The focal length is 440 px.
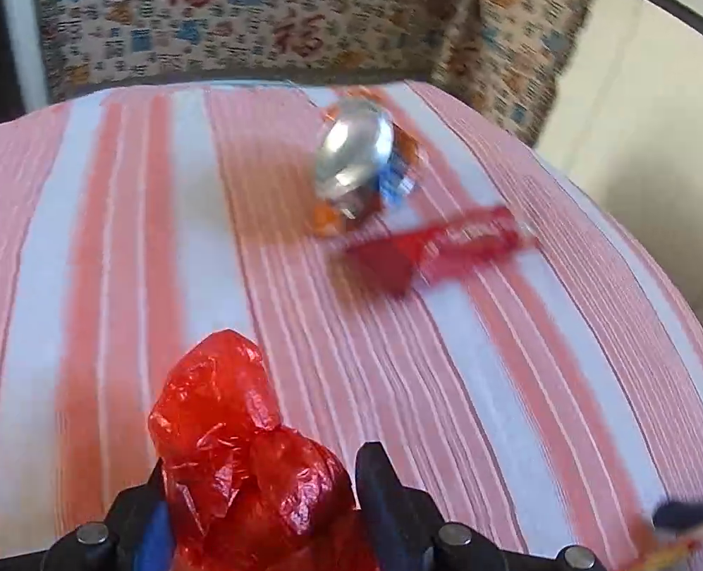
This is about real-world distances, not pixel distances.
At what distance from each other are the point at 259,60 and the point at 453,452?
0.928m

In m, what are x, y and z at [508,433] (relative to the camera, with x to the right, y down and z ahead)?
(0.072, 0.063, 0.176)

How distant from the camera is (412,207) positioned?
0.263 m

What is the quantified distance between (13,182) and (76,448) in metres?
0.186

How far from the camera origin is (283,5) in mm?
772

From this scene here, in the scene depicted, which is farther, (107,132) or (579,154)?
(579,154)

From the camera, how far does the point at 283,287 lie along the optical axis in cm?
19.7

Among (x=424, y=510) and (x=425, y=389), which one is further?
(x=425, y=389)

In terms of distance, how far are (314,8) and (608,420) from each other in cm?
93.1

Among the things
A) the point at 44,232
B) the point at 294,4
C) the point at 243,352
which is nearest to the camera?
the point at 243,352

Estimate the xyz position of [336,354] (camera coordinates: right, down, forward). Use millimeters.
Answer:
(-6, 29, 180)

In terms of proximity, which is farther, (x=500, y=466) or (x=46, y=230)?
(x=46, y=230)

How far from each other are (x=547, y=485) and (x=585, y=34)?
94.2cm

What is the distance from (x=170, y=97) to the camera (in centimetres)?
30.2

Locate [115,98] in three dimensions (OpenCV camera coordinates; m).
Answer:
(-0.183, -0.160, 0.291)

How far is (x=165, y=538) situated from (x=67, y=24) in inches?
35.80

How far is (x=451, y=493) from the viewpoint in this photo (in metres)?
0.151

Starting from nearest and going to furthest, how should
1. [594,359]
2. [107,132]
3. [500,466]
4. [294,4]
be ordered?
[500,466] < [594,359] < [107,132] < [294,4]

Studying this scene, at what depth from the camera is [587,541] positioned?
0.148 meters

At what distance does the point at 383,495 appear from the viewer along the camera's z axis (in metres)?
0.092

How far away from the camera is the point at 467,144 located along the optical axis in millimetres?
336

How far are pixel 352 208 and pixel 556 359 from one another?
13.3 cm

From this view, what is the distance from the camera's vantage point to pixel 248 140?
0.275m
